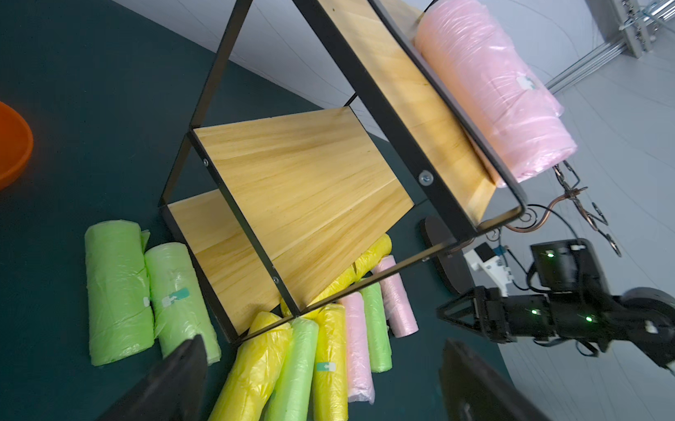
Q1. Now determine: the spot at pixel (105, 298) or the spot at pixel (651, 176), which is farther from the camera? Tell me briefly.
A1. The more distant is the spot at pixel (651, 176).

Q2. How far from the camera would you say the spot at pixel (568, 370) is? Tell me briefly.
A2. 0.683 m or so.

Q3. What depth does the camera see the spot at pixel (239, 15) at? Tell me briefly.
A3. Close to 0.190 m.

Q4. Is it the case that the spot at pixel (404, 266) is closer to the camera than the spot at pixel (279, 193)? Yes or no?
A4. Yes.

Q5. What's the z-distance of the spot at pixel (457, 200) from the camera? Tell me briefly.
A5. Roughly 0.144 m.

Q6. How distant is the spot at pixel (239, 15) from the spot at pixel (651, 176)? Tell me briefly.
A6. Around 0.887 m, point to point.

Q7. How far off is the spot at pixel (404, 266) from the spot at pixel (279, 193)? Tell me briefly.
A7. 0.167 m or so.

